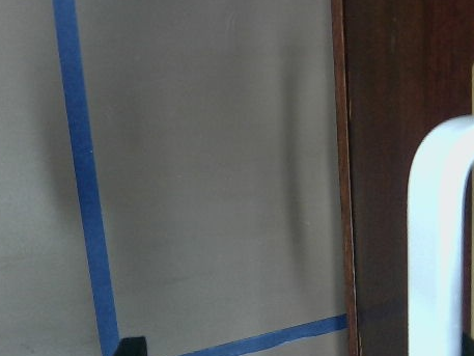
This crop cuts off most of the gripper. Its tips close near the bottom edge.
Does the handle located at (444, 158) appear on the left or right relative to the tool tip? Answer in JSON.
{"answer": "right"}

